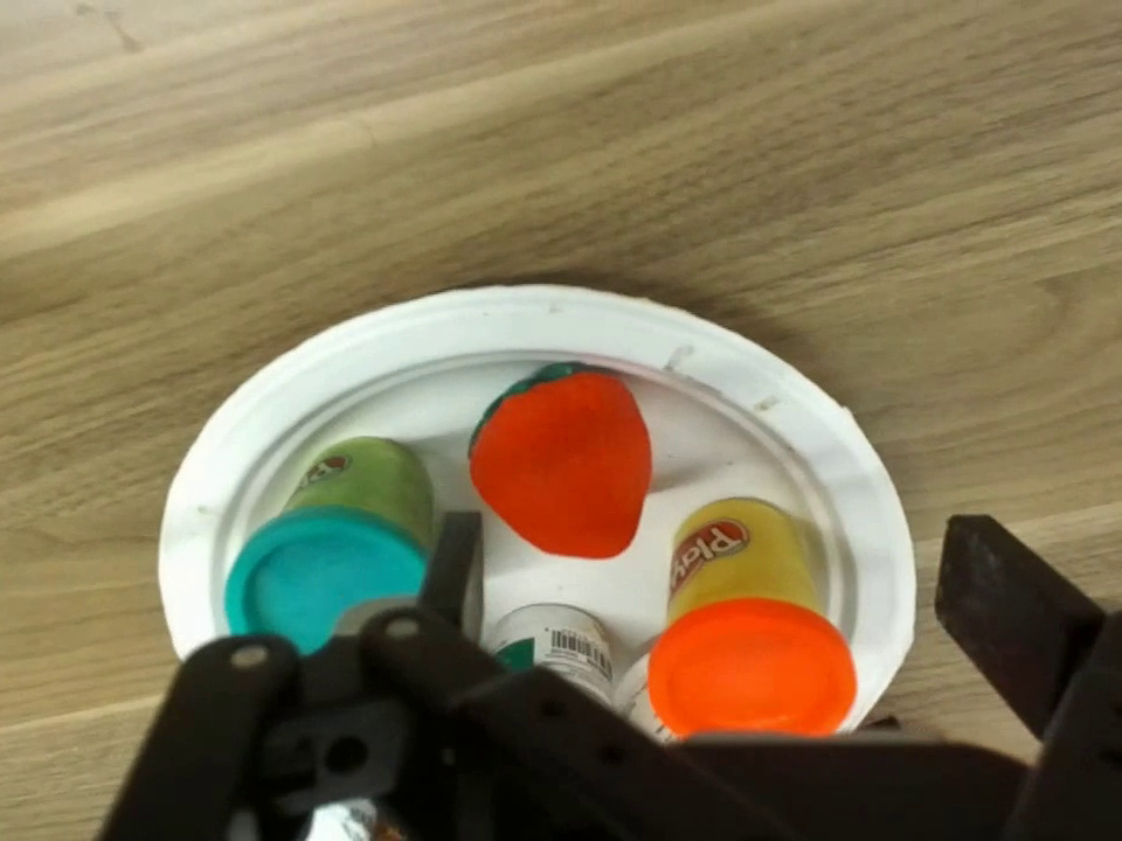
Would shoving the teal-lidded tub at pixel (316, 572) rightward bring it closer to the middle of the picture?
Answer: Yes
In standard image coordinates, is the x value of the orange-lidded tub at pixel (754, 666) less than half the image width?
Answer: No
Does the part of the orange-lidded tub at pixel (754, 666) fall inside the right half of the frame?
Answer: Yes
